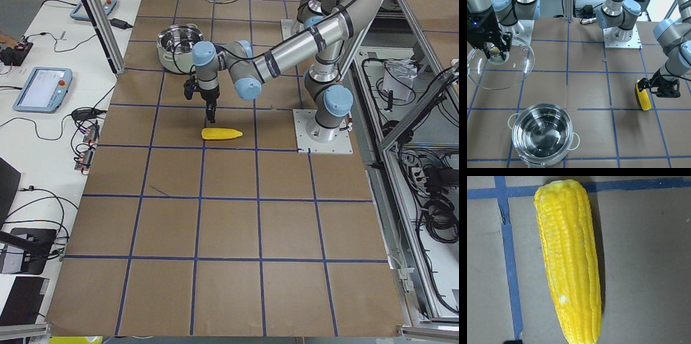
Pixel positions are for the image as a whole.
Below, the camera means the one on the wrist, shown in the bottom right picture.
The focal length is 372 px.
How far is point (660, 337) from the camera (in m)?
0.400
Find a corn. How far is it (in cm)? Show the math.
Position in the image: (569, 269)
Endpoints: (546, 277), (599, 269)
Span in the image = √((599 - 546)² + (277 - 269)²) = 54 px
Actual span ≈ 4.9 cm
Depth = focal length · actual span / span in the image = 372 · 4.9 / 54 = 33.8 cm
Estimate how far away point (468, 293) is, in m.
0.388
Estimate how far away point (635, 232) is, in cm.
37.4
